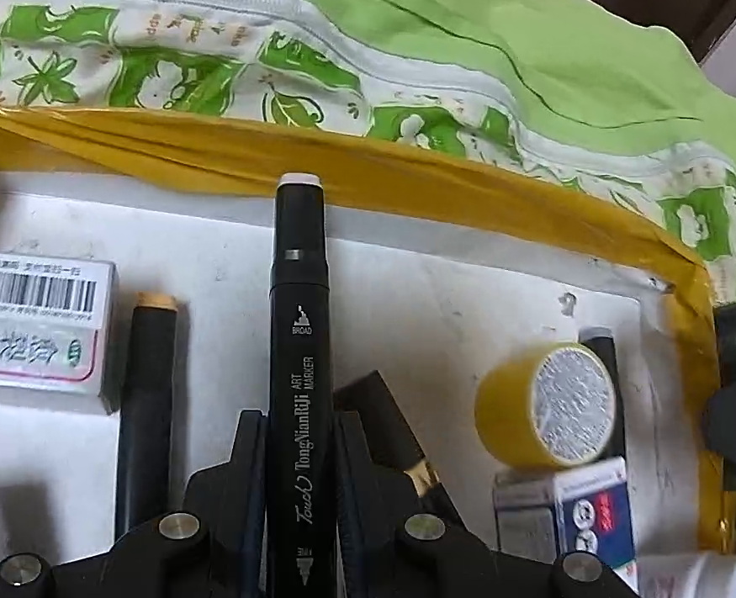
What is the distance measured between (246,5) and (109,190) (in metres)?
0.08

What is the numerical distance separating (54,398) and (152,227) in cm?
6.9

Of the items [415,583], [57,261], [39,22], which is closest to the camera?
[415,583]

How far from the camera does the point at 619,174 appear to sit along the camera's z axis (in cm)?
26.4

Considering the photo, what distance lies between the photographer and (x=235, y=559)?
0.07 metres

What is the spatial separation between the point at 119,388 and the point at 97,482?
0.094 feet

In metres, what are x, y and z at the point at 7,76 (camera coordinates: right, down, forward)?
(-0.127, -0.082, 0.140)

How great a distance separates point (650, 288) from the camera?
21.3 cm

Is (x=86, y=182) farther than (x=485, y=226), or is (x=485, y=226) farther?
(x=485, y=226)

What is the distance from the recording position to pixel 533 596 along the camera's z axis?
2.72 inches

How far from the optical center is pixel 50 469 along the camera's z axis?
0.388ft

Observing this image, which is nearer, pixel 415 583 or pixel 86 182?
pixel 415 583

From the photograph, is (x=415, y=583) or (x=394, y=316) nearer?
(x=415, y=583)

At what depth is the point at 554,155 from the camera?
25.7 cm

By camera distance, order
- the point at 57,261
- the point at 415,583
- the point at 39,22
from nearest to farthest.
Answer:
1. the point at 415,583
2. the point at 57,261
3. the point at 39,22

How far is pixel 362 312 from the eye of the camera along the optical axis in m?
0.17

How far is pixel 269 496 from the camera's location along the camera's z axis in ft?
0.34

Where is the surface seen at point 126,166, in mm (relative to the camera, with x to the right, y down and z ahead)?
(-70, -39, 135)

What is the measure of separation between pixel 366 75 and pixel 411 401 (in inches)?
4.82

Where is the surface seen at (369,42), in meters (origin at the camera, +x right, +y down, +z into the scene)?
(0.003, -0.100, 0.185)

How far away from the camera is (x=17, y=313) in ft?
0.33

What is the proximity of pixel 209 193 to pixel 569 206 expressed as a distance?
0.12 meters

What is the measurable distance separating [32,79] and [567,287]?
0.23 m
